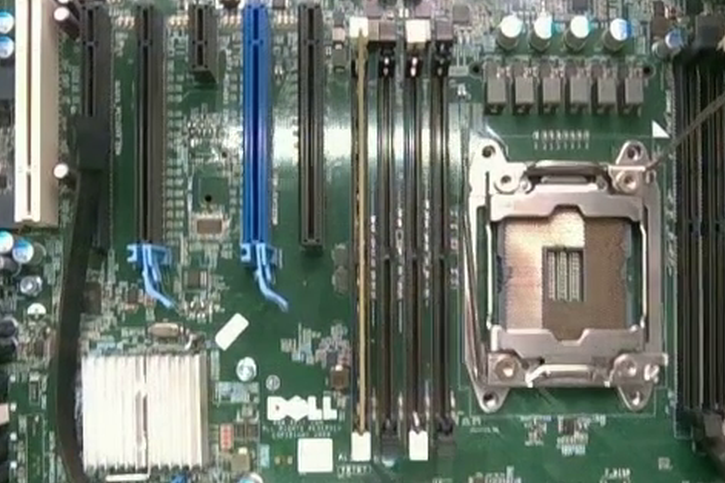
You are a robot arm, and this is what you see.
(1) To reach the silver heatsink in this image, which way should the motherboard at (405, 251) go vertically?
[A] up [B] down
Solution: B
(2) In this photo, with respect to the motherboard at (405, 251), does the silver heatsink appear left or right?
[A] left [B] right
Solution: A
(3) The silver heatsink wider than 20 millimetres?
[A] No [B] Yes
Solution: B
